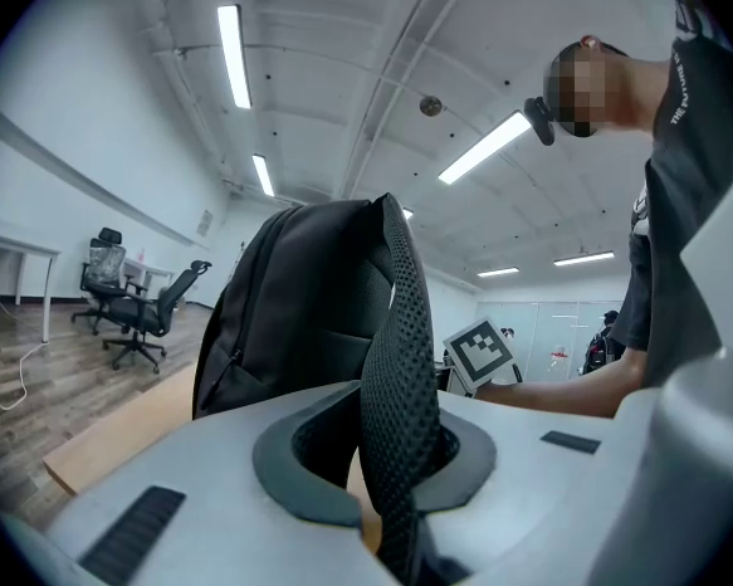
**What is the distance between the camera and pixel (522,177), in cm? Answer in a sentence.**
The distance between the lens and pixel (522,177) is 233.3cm.

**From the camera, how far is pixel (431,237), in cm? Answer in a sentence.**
From the lens, pixel (431,237) is about 528.7cm away.

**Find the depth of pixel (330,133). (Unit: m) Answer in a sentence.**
From the viewpoint of this photo, pixel (330,133) is 2.440m away.

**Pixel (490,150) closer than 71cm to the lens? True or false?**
false

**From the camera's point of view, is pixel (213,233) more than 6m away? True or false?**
false

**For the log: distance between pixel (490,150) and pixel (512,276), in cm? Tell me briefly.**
Straight-line distance, pixel (490,150) to pixel (512,276): 497.5cm.

